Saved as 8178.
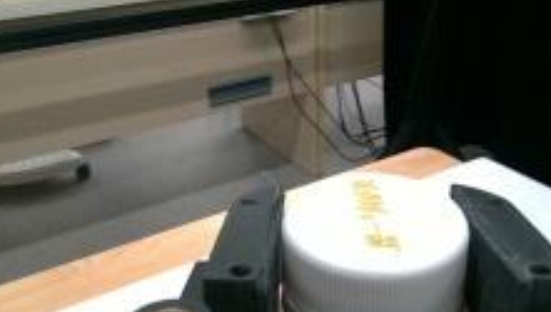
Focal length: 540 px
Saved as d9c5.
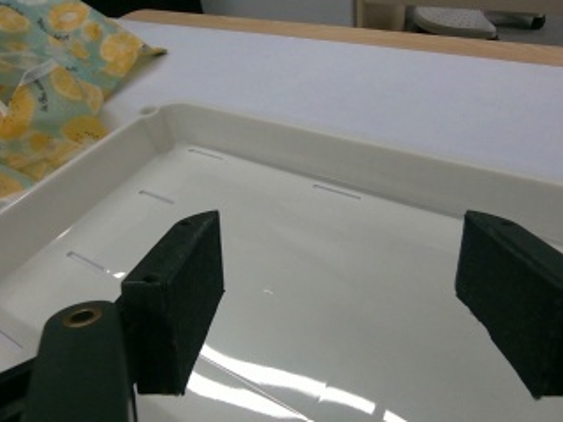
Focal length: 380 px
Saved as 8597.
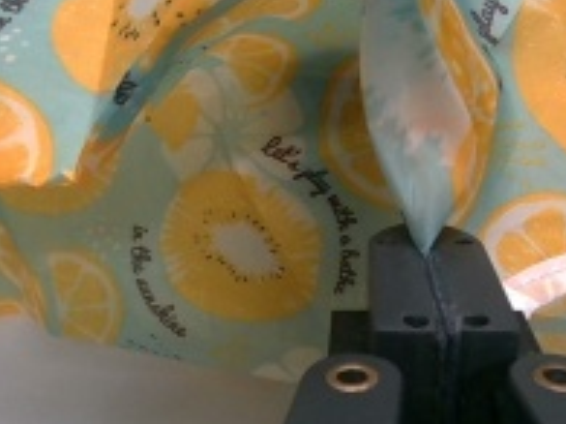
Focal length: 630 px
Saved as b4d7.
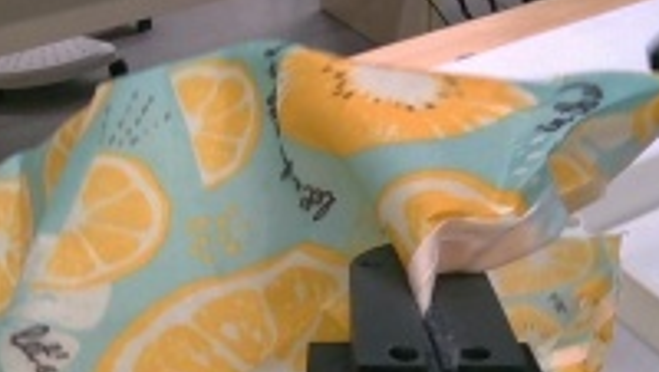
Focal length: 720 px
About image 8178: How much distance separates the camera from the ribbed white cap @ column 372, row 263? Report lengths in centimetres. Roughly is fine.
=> 8
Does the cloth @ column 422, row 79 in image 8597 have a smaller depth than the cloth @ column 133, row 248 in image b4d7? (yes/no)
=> Yes
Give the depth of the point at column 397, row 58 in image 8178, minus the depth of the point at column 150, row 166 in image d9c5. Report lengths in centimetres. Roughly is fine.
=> 126
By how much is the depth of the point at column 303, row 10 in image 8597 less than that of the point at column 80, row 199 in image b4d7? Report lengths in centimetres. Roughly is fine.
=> 4
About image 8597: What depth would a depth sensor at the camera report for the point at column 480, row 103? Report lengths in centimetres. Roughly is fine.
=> 12
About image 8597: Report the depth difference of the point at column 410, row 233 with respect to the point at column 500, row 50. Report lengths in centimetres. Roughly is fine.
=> -2
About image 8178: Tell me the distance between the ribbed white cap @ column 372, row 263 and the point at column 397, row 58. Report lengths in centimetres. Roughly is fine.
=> 156
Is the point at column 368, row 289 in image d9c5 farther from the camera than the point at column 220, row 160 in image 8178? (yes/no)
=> No
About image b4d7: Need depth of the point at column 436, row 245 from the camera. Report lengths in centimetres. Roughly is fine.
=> 10
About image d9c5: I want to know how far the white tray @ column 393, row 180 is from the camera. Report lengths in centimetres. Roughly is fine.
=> 24
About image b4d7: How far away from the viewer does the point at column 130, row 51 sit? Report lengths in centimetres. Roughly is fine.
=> 215
